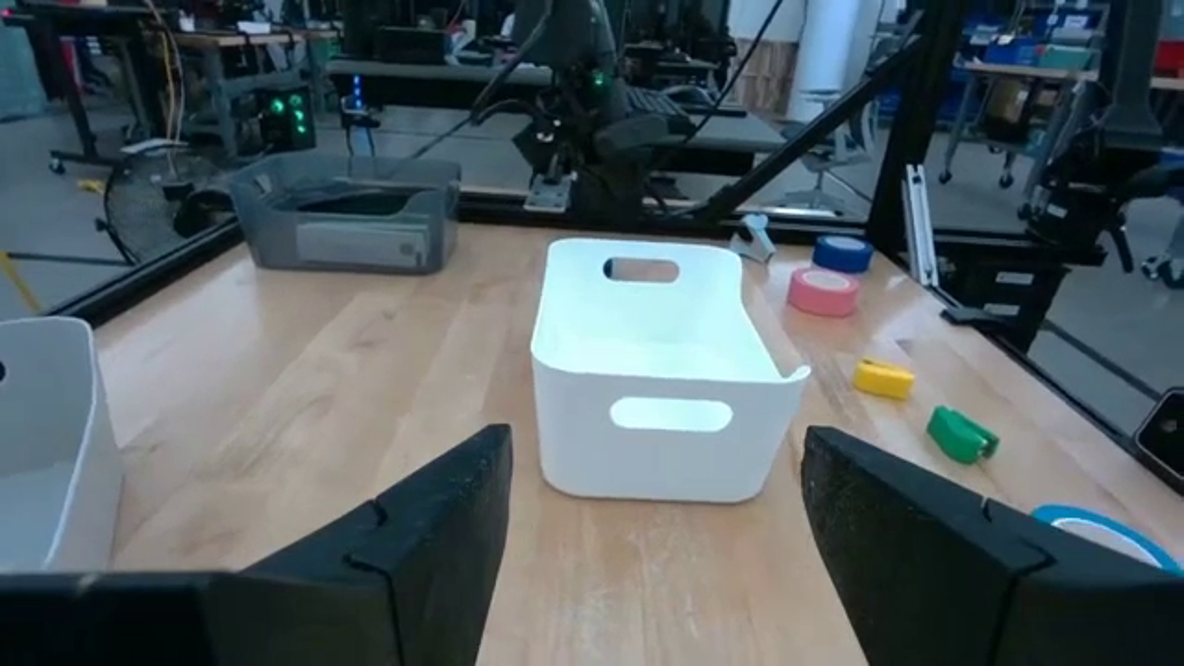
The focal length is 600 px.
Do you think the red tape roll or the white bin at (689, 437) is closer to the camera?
The white bin
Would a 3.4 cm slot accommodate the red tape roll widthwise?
Nope
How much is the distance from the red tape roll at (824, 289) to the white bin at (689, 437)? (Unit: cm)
32 cm
